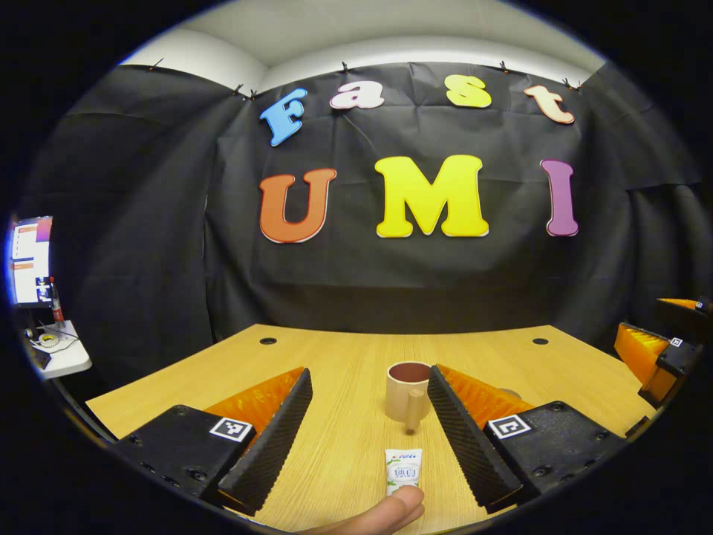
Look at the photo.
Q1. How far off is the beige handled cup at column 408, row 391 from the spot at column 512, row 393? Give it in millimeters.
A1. They're about 224 millimeters apart.

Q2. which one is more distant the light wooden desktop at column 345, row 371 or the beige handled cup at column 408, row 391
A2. The light wooden desktop is further.

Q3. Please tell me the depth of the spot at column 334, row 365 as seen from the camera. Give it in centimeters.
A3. Close to 48.0 centimeters.

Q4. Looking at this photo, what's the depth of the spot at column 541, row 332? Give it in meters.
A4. The spot at column 541, row 332 sits about 0.550 meters away.

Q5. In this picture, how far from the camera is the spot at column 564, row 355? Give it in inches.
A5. It's 14.9 inches away.

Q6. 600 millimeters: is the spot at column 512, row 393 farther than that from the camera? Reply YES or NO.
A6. NO

